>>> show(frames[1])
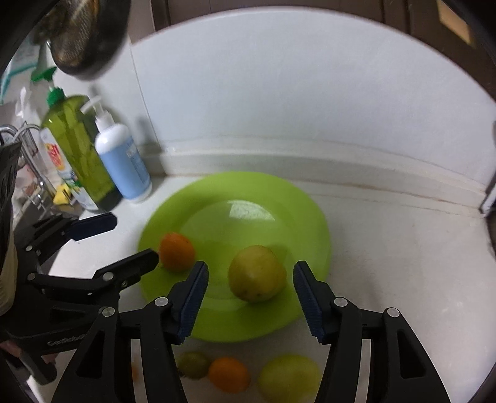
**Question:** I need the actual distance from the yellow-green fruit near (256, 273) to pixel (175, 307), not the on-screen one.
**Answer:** around 8.1 cm

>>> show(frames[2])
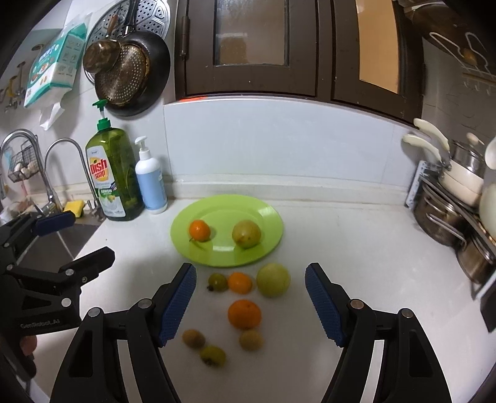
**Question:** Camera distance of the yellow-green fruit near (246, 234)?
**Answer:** around 31.3 cm

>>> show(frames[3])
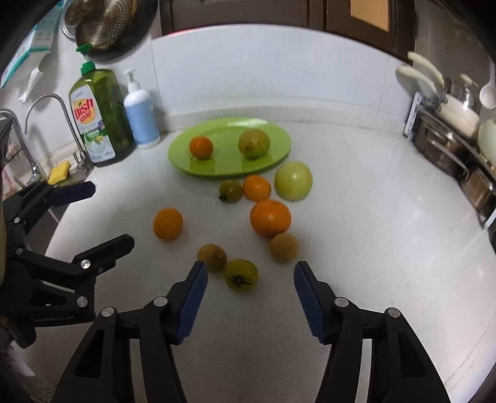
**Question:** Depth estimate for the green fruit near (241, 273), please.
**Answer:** around 15.2 cm

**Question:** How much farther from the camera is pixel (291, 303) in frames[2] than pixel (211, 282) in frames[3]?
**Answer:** 7.8 cm

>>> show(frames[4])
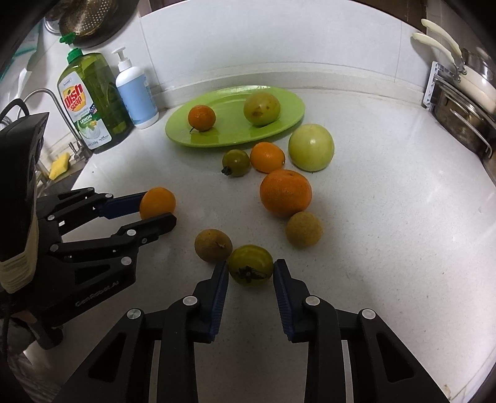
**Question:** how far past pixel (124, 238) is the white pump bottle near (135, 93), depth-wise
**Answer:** around 14.7 cm

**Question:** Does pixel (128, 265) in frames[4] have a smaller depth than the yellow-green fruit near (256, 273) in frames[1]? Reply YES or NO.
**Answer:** YES

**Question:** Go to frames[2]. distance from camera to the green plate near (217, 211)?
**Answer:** around 43.2 cm

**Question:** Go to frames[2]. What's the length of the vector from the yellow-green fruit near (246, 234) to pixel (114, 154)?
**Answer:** around 32.4 cm

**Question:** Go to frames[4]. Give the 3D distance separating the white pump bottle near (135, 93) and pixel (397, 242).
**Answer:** around 44.4 cm

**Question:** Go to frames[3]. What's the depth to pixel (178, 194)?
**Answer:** around 25.9 cm

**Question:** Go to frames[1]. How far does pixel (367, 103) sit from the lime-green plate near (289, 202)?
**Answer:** around 17.3 cm

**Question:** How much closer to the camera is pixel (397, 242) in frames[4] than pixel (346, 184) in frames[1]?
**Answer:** 13.3 cm

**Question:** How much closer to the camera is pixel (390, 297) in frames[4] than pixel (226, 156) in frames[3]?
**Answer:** 20.0 cm

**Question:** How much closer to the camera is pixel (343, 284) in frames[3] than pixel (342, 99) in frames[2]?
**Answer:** 23.6 cm

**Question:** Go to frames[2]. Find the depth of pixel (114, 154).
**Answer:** around 31.4 cm

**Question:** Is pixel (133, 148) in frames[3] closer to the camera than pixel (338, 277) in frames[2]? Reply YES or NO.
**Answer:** NO

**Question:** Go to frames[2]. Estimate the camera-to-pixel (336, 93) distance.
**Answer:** around 39.3 cm

